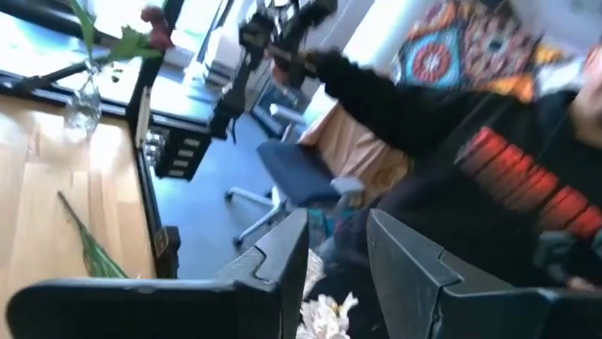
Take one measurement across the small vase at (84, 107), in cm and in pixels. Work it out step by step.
Actual size ≈ 17.9 cm
Opposite edges: (78, 141), (93, 62)
Apparent size = √((93 − 78)² + (141 − 62)²) = 80 px
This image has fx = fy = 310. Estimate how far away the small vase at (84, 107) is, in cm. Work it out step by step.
Distance = focal length × actual size ÷ apparent size = 310 × 17.9 ÷ 80 = 69.4 cm
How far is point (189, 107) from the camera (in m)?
2.88
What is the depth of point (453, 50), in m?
1.70
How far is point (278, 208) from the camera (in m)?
2.49
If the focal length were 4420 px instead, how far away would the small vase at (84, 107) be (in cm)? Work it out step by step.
Distance = focal length × actual size ÷ apparent size = 4420 × 17.9 ÷ 80 = 989.0 cm
